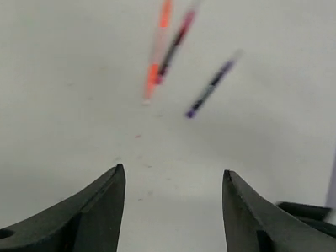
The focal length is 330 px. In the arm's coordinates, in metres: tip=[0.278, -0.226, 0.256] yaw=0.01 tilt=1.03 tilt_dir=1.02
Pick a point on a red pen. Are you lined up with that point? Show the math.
Red pen: at (177, 40)
Where the gripper would land, going straight down: (23, 139)
Gap right in the picture ≈ 0.189 m
Gap up in the picture ≈ 0.124 m
Picture right, in the arm's axes = (cos(yaw), sin(yaw)) = (cos(0.01), sin(0.01)) = (1.000, 0.010)
Picture up, in the arm's axes = (-sin(yaw), cos(yaw)) = (-0.010, 1.000)
Move = gap right · picture right + gap up · picture up = 0.189 · (1.000, 0.010) + 0.124 · (-0.010, 1.000) = (0.188, 0.126) m
Goal = tip + move = (0.278, -0.226) + (0.188, 0.126) = (0.466, -0.100) m
Length of the move = √(0.188² + 0.126²) = 0.226 m
Lined up (within 0.02 m)? 0.226 ≥ 0.02, so no
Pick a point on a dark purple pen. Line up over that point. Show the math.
Dark purple pen: at (210, 85)
Where the gripper would land, going straight down: (23, 139)
Gap right in the picture ≈ 0.253 m
Gap up in the picture ≈ 0.069 m
Picture right, in the arm's axes = (cos(yaw), sin(yaw)) = (cos(0.01), sin(0.01)) = (1.000, 0.010)
Picture up, in the arm's axes = (-sin(yaw), cos(yaw)) = (-0.010, 1.000)
Move = gap right · picture right + gap up · picture up = 0.253 · (1.000, 0.010) + 0.069 · (-0.010, 1.000) = (0.252, 0.072) m
Goal = tip + move = (0.278, -0.226) + (0.252, 0.072) = (0.530, -0.154) m
Length of the move = √(0.252² + 0.072²) = 0.262 m
Lined up already (within 0.02 m)? 0.262 ≥ 0.02, so no
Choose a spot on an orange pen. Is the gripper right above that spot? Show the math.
Orange pen: at (158, 46)
Where the gripper would land, going straight down: (23, 139)
Gap right in the picture ≈ 0.160 m
Gap up in the picture ≈ 0.112 m
Picture right, in the arm's axes = (cos(yaw), sin(yaw)) = (cos(0.01), sin(0.01)) = (1.000, 0.010)
Picture up, in the arm's axes = (-sin(yaw), cos(yaw)) = (-0.010, 1.000)
Move = gap right · picture right + gap up · picture up = 0.160 · (1.000, 0.010) + 0.112 · (-0.010, 1.000) = (0.159, 0.114) m
Goal = tip + move = (0.278, -0.226) + (0.159, 0.114) = (0.437, -0.112) m
Length of the move = √(0.159² + 0.114²) = 0.196 m
Lined up (within 0.02 m)? 0.196 ≥ 0.02, so no
